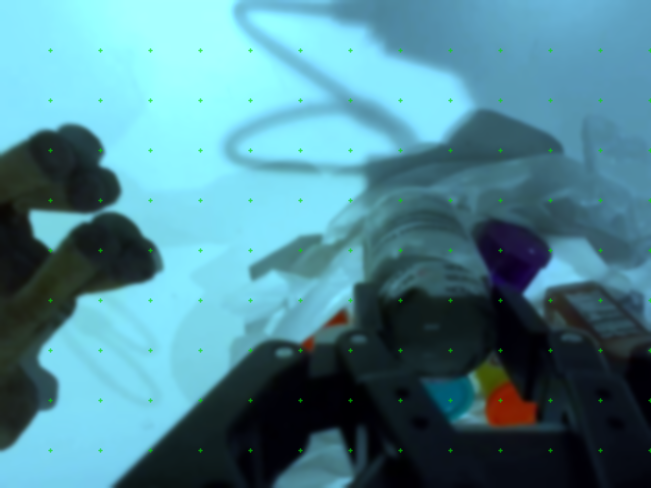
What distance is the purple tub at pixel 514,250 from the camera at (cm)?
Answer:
31.9 cm
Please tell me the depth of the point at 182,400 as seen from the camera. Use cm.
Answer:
41.8 cm
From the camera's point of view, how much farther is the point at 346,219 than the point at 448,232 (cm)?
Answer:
16.2 cm
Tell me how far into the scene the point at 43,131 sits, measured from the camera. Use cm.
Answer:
29.5 cm
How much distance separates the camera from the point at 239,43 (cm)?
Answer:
29.9 cm
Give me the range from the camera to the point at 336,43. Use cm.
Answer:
30.0 cm
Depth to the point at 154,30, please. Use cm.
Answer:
29.5 cm
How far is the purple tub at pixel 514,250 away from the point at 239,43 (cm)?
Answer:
21.4 cm
